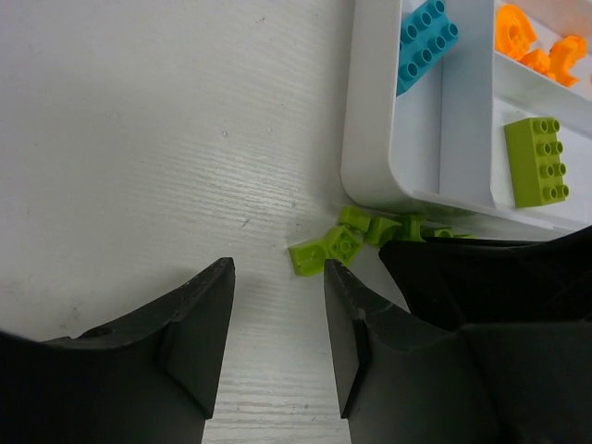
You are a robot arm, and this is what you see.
- Compared with the small orange lego seen at (514, 32), does the lime eight-stud brick seen at (537, 170) have more room between it and the photo's top edge?
= yes
- If you index the photo as a matrix with rows counted from the top, does the lime eight-stud brick seen at (537, 170) sit in a later row than the small orange lego seen at (514, 32)?
= yes
- In the camera image, if the gripper moves a little to the left, is it moving away from or toward the lime eight-stud brick seen at (537, 170)?
= away from
